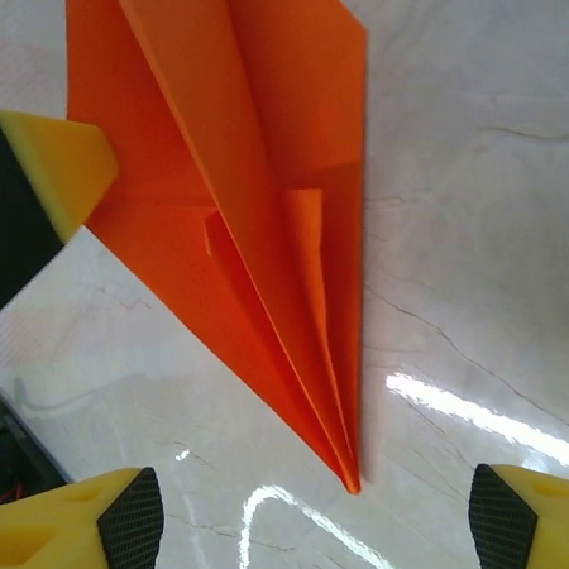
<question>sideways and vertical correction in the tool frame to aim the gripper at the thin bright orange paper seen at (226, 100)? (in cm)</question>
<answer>Left 2.4 cm / up 6.2 cm.</answer>
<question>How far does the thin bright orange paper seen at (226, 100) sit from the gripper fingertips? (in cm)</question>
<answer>10.7 cm.</answer>
